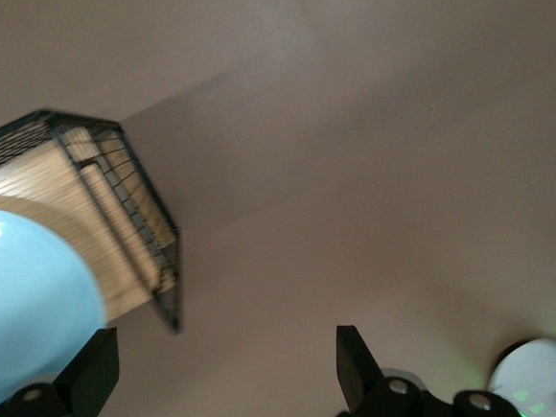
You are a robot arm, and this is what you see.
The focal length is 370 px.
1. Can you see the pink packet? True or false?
false
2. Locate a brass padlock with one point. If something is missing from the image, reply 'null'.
null
